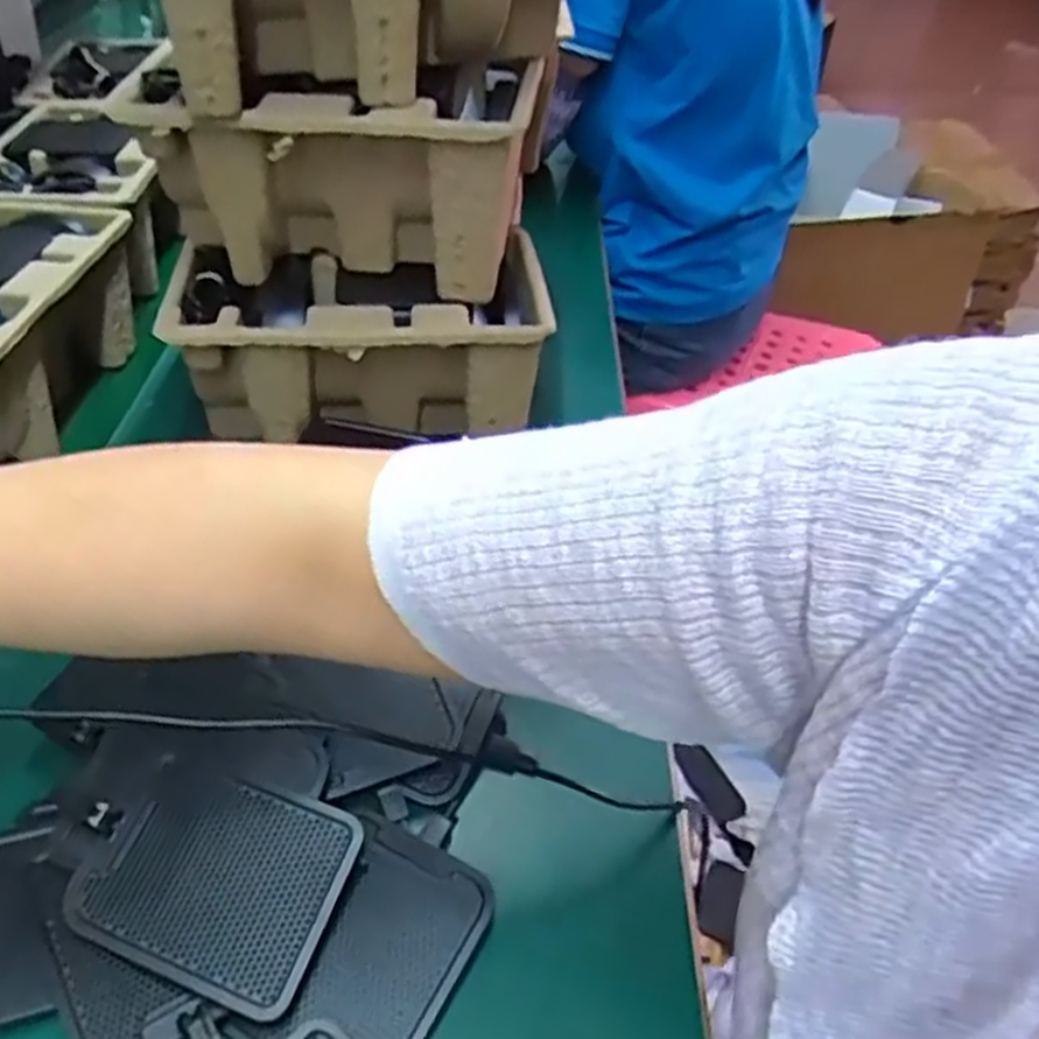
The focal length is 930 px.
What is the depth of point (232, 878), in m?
0.361
